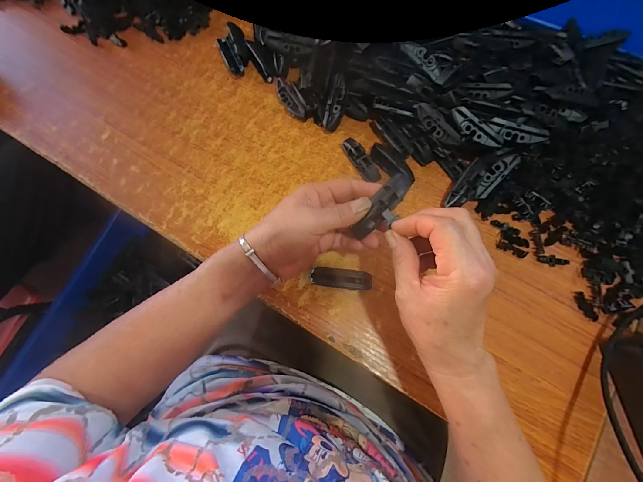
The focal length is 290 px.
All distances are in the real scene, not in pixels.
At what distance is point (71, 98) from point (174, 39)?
0.586 feet

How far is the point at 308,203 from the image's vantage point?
274mm

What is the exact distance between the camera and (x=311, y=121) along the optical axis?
421 mm

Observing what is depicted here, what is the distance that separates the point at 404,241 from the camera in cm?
24.6

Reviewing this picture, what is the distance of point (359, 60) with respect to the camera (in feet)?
1.295

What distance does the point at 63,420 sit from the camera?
0.205m

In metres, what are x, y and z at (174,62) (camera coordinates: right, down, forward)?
(-0.230, -0.279, 0.453)

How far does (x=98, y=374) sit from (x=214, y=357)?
16.8 cm

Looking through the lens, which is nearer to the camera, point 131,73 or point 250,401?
point 250,401

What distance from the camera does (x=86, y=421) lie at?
21.3 cm

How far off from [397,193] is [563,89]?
0.926 ft

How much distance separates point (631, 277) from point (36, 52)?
89.7cm

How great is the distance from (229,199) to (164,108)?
18.2 centimetres

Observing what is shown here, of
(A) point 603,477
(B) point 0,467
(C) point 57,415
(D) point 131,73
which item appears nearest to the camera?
(B) point 0,467

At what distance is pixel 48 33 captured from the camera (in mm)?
471

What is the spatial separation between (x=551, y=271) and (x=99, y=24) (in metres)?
0.751

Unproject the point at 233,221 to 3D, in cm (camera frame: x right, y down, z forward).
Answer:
(-11.6, -2.5, 38.0)

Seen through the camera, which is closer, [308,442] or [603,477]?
[308,442]

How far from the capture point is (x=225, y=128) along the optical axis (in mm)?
418

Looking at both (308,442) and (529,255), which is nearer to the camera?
(308,442)

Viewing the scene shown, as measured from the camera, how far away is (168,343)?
25.8 cm

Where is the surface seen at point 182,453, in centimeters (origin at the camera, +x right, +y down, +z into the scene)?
(-9.6, 14.7, 20.0)

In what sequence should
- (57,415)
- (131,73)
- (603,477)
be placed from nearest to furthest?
(57,415)
(603,477)
(131,73)
